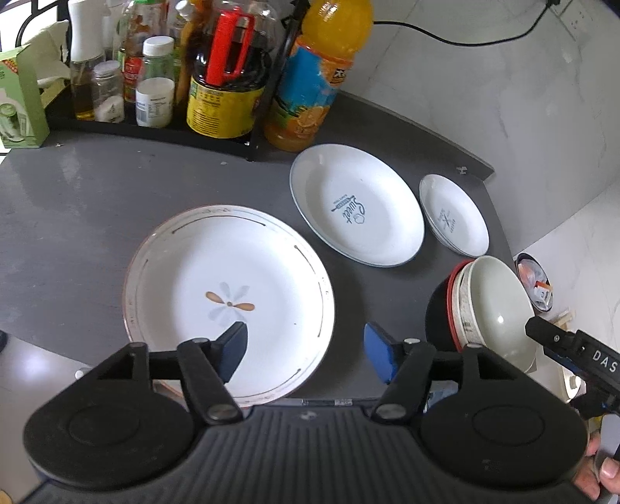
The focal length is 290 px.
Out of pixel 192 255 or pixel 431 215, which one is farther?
pixel 431 215

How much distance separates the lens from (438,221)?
466mm

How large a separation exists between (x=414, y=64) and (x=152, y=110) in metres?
0.450

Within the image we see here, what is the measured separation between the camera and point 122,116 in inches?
12.58

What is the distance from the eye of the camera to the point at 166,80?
0.954ft

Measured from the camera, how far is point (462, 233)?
1.572 feet

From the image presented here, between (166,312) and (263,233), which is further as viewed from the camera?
(263,233)

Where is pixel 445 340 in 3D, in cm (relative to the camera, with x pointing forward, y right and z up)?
(28.5, 15.4, -9.4)

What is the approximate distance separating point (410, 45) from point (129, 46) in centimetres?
45.2

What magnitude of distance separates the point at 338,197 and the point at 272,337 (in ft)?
0.724

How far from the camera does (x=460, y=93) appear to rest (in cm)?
46.0

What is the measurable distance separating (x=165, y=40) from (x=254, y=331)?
1.175ft

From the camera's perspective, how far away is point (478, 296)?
331mm

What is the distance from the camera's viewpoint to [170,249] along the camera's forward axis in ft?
0.864

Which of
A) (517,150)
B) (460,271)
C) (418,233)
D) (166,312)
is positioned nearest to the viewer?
(166,312)

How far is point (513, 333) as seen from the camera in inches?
12.25

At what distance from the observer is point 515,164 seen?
0.596m

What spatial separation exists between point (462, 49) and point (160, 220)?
0.565 m

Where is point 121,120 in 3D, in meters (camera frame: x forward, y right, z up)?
(0.324, -0.274, 0.201)

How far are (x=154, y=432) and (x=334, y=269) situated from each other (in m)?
0.307

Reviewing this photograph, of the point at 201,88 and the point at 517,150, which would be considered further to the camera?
the point at 517,150

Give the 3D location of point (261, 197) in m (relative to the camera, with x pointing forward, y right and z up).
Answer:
(0.359, -0.059, 0.075)

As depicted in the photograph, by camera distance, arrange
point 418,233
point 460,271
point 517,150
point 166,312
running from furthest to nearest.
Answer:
point 517,150 → point 418,233 → point 460,271 → point 166,312
